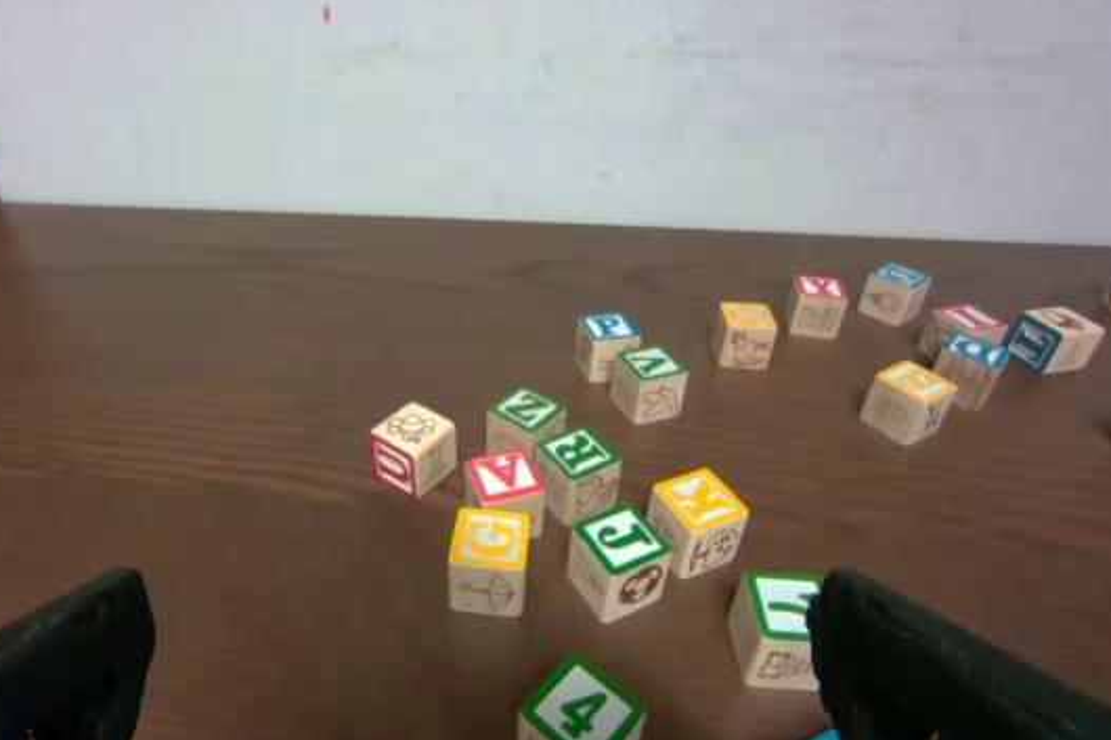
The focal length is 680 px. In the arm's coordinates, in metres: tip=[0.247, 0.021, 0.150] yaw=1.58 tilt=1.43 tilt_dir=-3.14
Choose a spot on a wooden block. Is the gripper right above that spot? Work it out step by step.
Wooden block: at (619, 548)
Where the gripper would land: below the image
Error right in the image: about 0.059 m
Error up in the image: about 0.122 m
Image right, in the arm's axes = (cos(yaw), sin(yaw)) = (cos(1.58), sin(1.58)) = (-0.009, 1.000)
Image up, in the arm's axes = (-sin(yaw), cos(yaw)) = (-1.000, -0.009)
Move = error right * image right + error up * image up = 0.059 * (-0.009, 1.000) + 0.122 * (-1.000, -0.009) = (-0.123, 0.058) m
Goal = tip + move = (0.247, 0.021) + (-0.123, 0.058) = (0.124, 0.079) m
Distance to move = sqrt((-0.123)^2 + 0.058^2) = 0.136 m
Lined up (within 0.02 m)? 0.136 >= 0.02, so no
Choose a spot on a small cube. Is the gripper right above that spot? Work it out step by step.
Small cube: at (906, 403)
Where the gripper would land: below the image
Error right in the image: about 0.225 m
Error up in the image: about 0.220 m
Image right, in the arm's axes = (cos(yaw), sin(yaw)) = (cos(1.58), sin(1.58)) = (-0.009, 1.000)
Image up, in the arm's axes = (-sin(yaw), cos(yaw)) = (-1.000, -0.009)
Move = error right * image right + error up * image up = 0.225 * (-0.009, 1.000) + 0.220 * (-1.000, -0.009) = (-0.222, 0.223) m
Goal = tip + move = (0.247, 0.021) + (-0.222, 0.223) = (0.025, 0.244) m
Distance to move = sqrt((-0.222)^2 + 0.223^2) = 0.315 m
Lined up (within 0.02 m)? 0.315 >= 0.02, so no
